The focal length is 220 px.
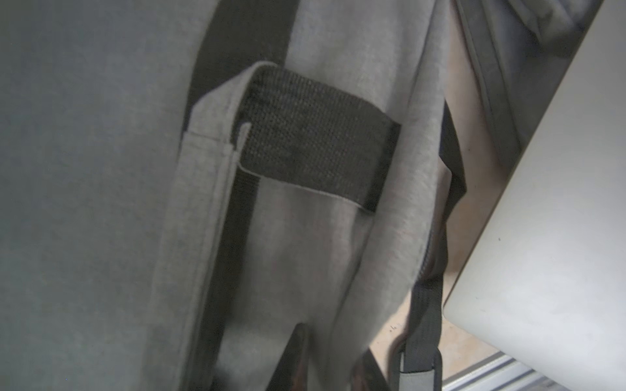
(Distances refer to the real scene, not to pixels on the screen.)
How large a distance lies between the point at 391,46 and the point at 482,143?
180 millimetres

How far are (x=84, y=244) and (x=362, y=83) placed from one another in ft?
0.399

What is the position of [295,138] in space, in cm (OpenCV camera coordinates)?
(-0.8, -2.2, 7.8)

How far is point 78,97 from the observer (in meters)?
0.078

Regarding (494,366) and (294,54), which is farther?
(494,366)

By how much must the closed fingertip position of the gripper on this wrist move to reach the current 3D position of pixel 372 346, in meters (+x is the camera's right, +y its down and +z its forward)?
(0.060, 0.097, 0.145)

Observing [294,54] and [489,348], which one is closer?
[294,54]

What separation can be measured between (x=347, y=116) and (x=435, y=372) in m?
0.290

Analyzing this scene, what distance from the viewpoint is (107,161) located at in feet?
0.265

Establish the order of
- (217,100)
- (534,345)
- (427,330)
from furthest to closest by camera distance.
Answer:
(427,330)
(534,345)
(217,100)

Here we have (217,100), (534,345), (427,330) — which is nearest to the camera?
(217,100)

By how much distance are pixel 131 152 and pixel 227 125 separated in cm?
4.2

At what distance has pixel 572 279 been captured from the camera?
136mm

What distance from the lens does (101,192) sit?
8.2 centimetres

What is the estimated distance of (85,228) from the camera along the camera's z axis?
8.2 cm

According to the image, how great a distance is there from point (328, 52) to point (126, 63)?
7.4cm

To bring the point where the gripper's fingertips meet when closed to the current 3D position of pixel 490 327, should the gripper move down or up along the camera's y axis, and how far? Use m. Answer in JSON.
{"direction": "down", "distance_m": 0.040}

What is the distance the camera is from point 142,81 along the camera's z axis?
7.9 cm

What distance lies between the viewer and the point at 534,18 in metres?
0.148

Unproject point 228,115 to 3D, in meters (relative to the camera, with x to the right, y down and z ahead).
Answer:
(-0.029, -0.026, 0.070)

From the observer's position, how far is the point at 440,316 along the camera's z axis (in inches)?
9.24

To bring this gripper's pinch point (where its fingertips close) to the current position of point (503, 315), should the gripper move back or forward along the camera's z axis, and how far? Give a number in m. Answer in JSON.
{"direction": "forward", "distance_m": 0.066}

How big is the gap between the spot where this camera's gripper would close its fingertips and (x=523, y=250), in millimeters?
147

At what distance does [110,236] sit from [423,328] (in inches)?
10.63

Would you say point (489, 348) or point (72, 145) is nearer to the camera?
point (72, 145)

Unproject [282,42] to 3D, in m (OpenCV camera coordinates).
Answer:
(-0.013, -0.057, 0.082)

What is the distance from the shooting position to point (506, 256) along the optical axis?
0.152m
